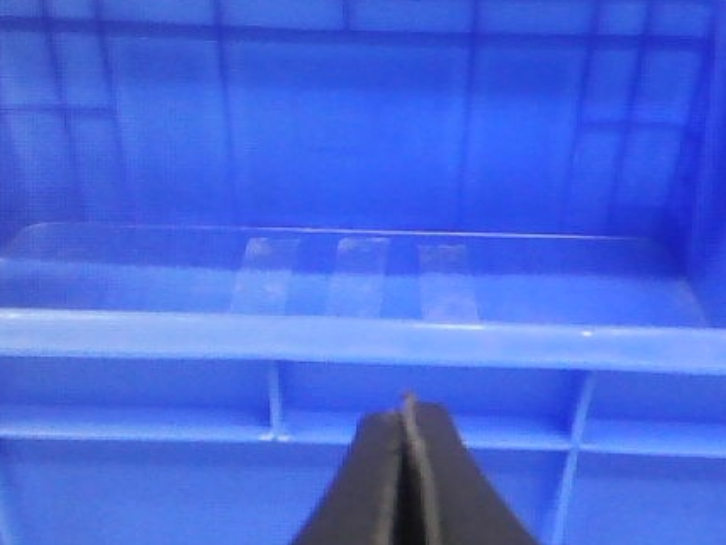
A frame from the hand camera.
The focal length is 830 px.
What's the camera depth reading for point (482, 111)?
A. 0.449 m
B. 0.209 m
A
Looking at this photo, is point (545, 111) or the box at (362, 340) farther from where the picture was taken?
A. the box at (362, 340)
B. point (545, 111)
B
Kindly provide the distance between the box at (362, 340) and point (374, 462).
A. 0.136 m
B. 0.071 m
B
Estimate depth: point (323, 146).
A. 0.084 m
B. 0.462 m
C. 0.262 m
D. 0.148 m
B
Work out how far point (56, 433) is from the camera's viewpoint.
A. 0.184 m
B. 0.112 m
A
